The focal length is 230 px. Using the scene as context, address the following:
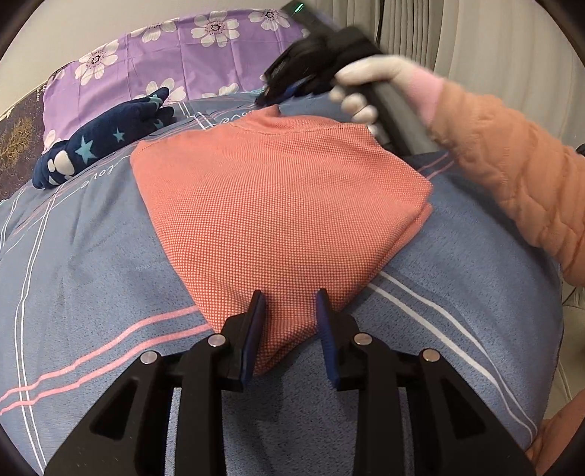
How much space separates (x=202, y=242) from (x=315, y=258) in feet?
0.214

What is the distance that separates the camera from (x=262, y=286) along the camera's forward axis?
4.58 inches

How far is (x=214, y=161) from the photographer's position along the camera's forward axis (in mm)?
177

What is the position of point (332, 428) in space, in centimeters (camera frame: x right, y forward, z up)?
(1.8, 7.5, -8.5)

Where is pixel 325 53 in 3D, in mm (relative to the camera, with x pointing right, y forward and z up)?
(31, 157, 169)

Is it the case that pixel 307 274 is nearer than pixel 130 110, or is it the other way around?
pixel 307 274

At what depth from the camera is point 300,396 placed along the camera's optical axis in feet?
0.286

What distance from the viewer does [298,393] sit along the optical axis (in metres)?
0.088

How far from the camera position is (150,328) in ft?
0.351

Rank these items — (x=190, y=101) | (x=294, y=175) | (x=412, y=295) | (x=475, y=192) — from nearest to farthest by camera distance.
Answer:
(x=412, y=295) → (x=294, y=175) → (x=475, y=192) → (x=190, y=101)

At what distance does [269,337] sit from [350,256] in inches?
2.48

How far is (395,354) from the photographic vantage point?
0.068 m

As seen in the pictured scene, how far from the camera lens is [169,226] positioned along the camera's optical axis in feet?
0.436

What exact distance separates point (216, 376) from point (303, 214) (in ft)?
0.336

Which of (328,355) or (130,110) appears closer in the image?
(328,355)

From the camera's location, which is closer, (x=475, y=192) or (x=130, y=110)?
(x=475, y=192)

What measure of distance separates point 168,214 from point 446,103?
0.250m

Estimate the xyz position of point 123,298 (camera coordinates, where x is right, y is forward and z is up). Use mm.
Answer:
(-114, 120, -40)

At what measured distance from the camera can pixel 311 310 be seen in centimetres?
11.2

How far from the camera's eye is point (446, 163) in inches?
9.34

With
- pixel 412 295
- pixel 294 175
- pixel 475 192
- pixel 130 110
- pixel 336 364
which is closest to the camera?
pixel 336 364

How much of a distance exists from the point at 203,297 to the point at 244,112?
1.136 ft

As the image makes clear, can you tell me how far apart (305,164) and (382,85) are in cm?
11.1
